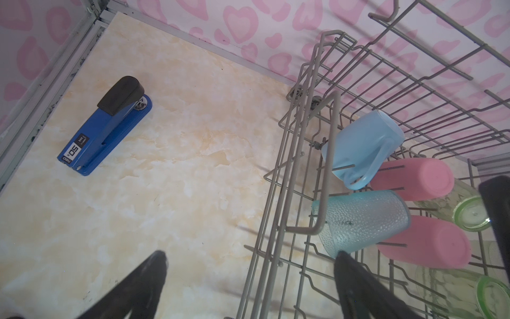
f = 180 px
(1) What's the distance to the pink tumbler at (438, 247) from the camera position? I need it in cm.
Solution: 25.0 centimeters
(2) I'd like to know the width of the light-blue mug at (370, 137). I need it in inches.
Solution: 3.1 inches
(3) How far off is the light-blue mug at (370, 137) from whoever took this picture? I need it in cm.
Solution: 27.0 centimeters
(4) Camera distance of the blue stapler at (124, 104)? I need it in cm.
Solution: 26.2 centimeters
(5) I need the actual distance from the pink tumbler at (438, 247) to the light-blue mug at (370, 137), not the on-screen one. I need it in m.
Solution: 0.168 meters
